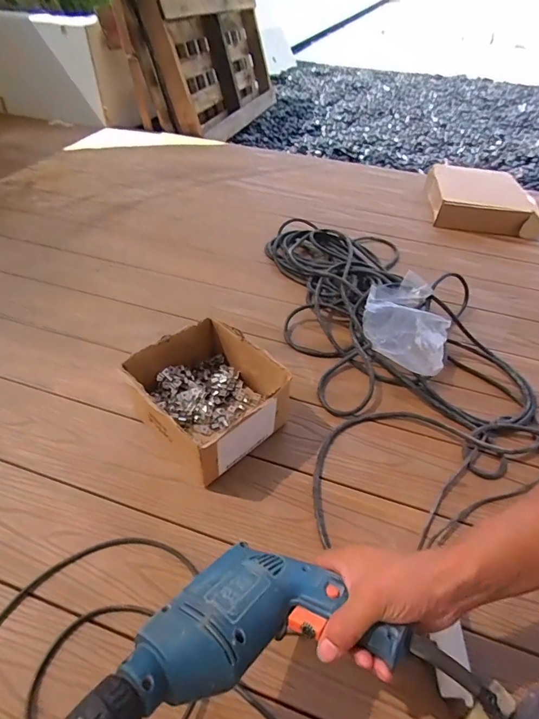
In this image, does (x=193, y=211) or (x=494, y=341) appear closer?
(x=494, y=341)

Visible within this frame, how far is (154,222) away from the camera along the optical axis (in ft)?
3.855

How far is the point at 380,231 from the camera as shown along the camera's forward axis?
4.041ft

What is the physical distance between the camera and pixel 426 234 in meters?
1.226

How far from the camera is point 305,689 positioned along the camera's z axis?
1.512 feet

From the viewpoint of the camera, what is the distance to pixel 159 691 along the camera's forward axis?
297 mm

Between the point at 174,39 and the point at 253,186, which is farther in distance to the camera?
the point at 174,39

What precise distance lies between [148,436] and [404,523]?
1.407ft

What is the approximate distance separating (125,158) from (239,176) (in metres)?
0.445

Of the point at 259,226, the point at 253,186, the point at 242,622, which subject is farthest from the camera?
the point at 253,186

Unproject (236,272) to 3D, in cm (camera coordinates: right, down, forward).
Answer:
(-8.6, -22.5, 104.6)

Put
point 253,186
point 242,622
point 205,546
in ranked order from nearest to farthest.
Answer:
1. point 242,622
2. point 205,546
3. point 253,186

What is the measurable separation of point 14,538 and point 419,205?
140.8cm

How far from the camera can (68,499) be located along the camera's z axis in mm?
610

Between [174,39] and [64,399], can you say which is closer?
[64,399]

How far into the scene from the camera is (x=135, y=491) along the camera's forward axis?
0.622 m

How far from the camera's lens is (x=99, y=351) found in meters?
0.828

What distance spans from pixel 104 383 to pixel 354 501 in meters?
0.496

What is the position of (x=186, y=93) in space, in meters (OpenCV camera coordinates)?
(-0.342, -1.093, 1.660)

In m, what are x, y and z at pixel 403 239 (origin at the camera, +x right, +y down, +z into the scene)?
(0.397, -0.354, 1.196)

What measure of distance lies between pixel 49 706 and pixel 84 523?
0.203 metres

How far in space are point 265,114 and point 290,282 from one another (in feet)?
5.445

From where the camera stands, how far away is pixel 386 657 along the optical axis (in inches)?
12.96
